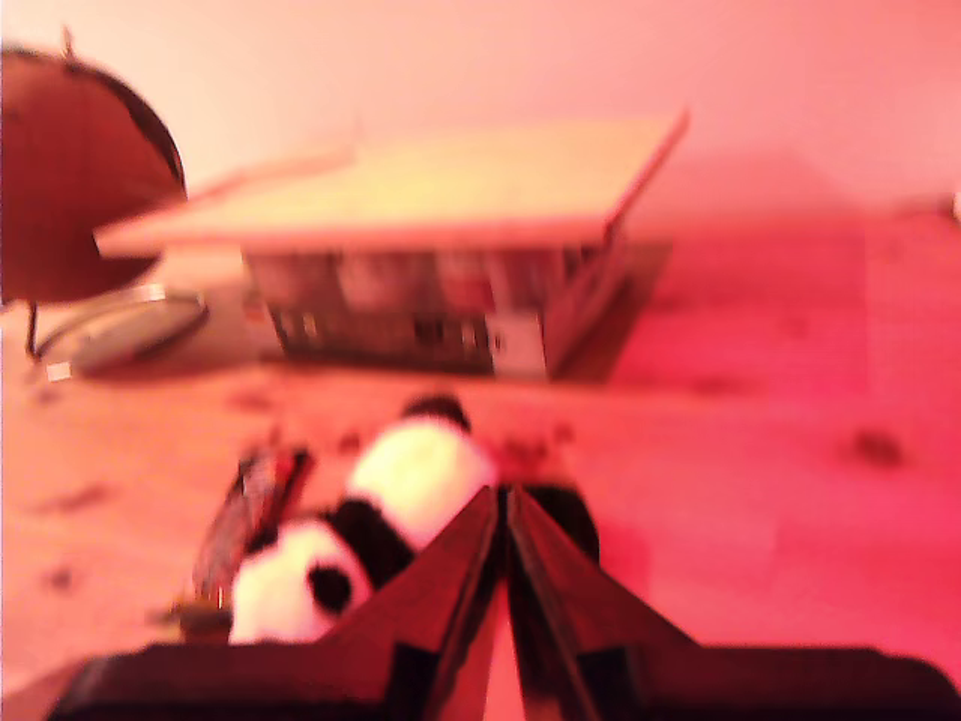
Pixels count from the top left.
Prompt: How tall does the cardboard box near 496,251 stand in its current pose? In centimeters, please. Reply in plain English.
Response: I'd say 14.1 cm.

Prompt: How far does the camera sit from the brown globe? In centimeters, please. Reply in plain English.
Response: Approximately 62.2 cm.

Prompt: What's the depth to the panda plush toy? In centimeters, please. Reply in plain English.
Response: I'd estimate 30.7 cm.

